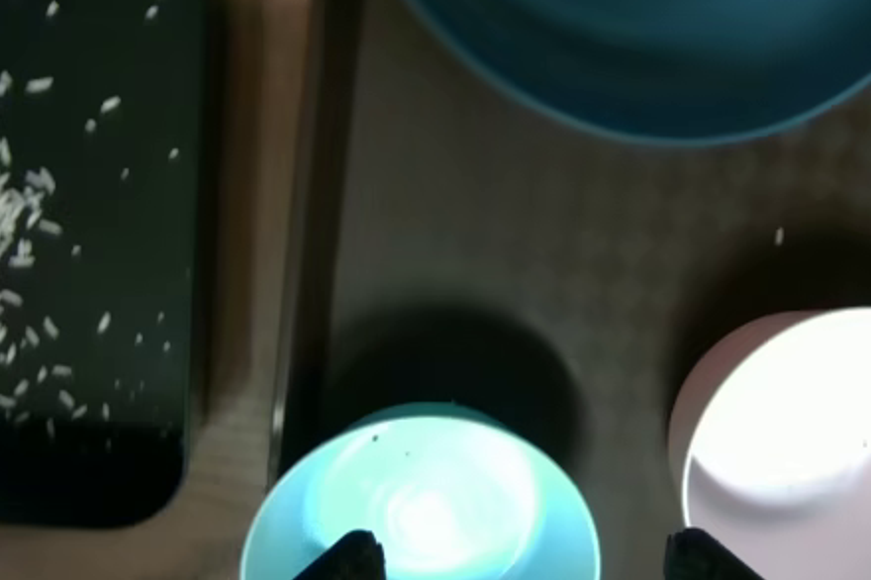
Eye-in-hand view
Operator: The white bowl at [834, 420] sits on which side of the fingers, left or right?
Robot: right
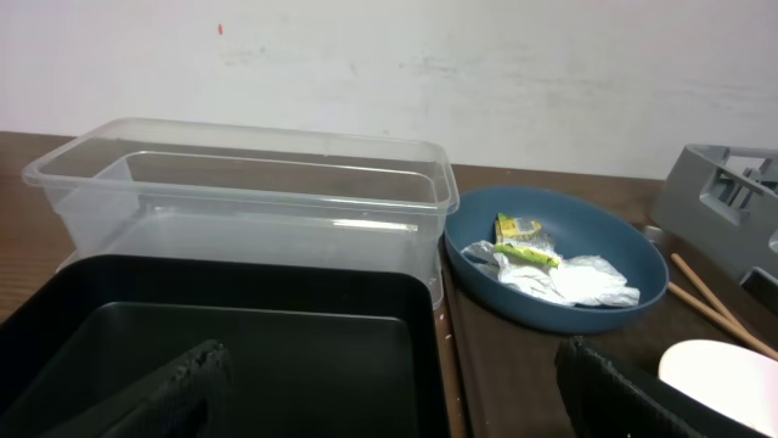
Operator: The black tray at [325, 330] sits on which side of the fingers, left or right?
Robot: left
